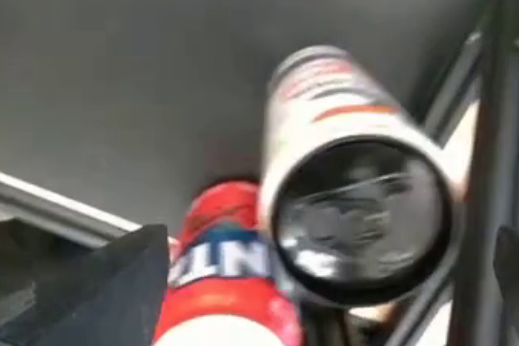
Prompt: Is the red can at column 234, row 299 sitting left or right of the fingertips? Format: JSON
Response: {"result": "left"}

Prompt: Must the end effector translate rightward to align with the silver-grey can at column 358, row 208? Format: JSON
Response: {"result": true}

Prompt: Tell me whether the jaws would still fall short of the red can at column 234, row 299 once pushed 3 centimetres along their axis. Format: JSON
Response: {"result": true}

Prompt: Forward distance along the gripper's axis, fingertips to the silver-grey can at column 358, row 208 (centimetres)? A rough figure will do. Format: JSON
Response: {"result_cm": 7}

